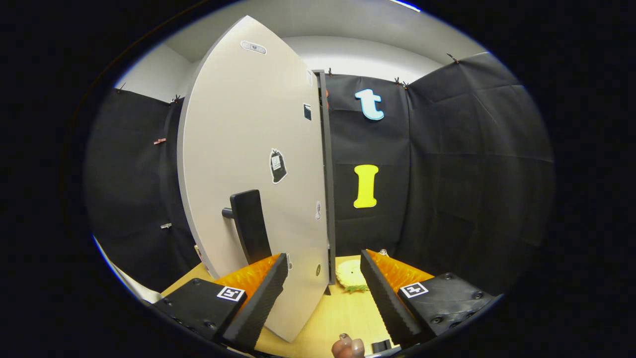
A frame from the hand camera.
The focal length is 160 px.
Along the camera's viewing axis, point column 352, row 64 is 850 mm out.
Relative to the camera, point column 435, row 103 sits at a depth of 649 mm.
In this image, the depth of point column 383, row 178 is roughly 969 mm.
